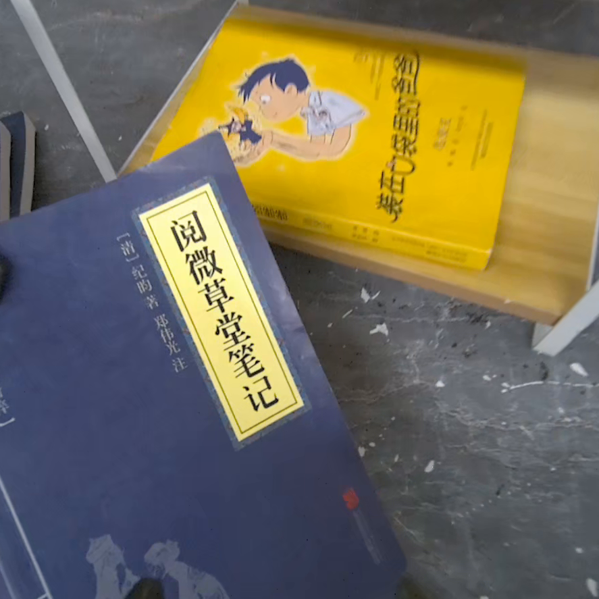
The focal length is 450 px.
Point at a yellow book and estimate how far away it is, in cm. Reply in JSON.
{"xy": [366, 129], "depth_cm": 28.0}
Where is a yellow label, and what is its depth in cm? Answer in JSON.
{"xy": [186, 227], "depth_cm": 18.0}
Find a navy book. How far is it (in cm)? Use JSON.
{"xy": [140, 419], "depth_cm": 16.7}
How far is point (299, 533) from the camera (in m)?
0.175
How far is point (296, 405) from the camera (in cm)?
18.3
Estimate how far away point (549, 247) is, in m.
0.246
